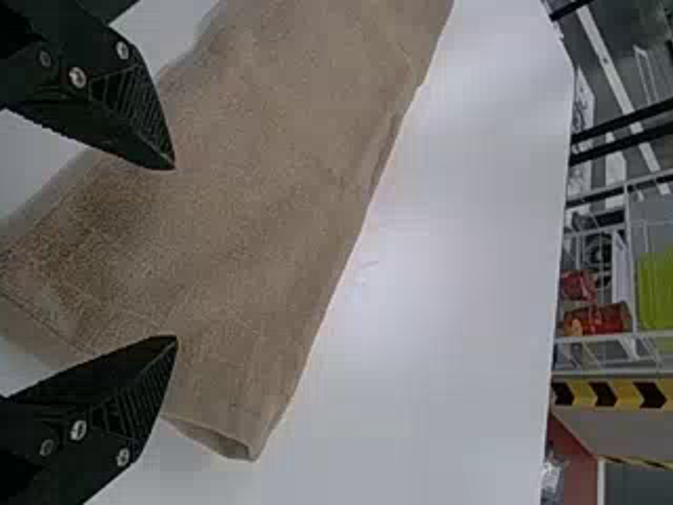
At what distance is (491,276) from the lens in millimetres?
553

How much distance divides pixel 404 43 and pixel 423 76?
1.60 inches

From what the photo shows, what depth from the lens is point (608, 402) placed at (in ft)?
6.86

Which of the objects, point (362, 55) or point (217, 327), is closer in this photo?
point (217, 327)

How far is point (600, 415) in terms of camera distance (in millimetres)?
2201

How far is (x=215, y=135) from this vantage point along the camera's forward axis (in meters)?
0.31

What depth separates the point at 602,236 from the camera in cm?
228.3

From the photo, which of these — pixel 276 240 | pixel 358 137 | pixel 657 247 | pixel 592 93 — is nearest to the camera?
pixel 276 240

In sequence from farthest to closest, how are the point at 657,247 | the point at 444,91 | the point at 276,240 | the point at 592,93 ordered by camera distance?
the point at 592,93, the point at 657,247, the point at 444,91, the point at 276,240

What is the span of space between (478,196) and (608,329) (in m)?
1.37

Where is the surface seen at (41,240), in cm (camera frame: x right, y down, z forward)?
(-14.5, -0.6, 22.5)

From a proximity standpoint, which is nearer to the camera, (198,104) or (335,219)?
(198,104)

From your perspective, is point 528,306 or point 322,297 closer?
point 322,297

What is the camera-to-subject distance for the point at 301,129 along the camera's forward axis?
36.2 centimetres

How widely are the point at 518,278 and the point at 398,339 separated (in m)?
0.26

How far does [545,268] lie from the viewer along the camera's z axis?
26.07 inches

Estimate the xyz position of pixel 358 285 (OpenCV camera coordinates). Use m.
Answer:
(0.019, 0.028, 0.397)

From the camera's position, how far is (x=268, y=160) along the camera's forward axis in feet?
1.09

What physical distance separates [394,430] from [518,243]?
0.35m

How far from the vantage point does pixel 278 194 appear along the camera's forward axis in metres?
0.33

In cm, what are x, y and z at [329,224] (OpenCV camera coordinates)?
(-0.6, -2.2, 36.0)

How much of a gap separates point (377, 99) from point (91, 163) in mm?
270

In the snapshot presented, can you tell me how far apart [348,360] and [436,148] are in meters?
0.29
